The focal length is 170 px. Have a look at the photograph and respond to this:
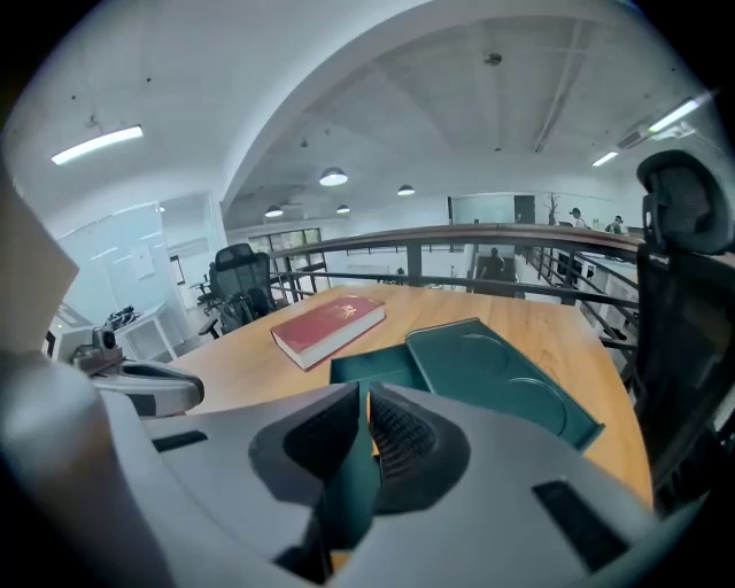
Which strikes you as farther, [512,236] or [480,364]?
[512,236]

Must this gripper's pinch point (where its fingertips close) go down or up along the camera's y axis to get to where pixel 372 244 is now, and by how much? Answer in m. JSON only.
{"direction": "up", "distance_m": 0.330}

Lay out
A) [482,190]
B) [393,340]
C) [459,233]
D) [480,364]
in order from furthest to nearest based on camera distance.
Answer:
[482,190] > [459,233] > [393,340] > [480,364]

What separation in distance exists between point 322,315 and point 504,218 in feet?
19.686

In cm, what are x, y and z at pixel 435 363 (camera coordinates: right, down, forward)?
(8.9, 8.5, 20.8)

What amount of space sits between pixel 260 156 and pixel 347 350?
2.349m

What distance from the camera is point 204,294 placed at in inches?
138.26

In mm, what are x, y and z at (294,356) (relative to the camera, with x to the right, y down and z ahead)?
(-147, 120, 329)

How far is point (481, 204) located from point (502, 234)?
215.35 inches

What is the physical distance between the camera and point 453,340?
0.241 m

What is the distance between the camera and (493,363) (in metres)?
0.182

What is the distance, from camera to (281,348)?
0.405 metres

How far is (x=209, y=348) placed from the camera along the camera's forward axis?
1.419 feet

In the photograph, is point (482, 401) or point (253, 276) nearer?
point (482, 401)

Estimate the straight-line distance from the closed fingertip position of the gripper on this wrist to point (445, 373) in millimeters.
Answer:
135

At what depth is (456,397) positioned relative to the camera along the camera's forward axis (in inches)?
6.09

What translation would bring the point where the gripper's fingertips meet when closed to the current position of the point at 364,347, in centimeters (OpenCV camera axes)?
(0.2, 5.7, 26.9)

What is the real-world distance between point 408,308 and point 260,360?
0.435 metres

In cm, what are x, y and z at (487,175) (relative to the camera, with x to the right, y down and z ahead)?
(329.9, -334.9, 359.2)

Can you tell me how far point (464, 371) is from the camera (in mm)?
184

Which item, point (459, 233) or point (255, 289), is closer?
point (459, 233)

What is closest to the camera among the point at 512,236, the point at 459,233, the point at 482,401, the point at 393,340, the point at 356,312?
the point at 482,401

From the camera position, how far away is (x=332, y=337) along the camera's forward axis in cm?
35.6

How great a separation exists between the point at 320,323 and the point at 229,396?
0.254 metres

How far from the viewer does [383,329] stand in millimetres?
437

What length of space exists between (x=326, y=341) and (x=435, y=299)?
38.8cm

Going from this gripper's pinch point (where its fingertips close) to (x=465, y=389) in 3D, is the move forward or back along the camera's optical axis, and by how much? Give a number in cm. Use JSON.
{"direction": "forward", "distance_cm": 5.4}
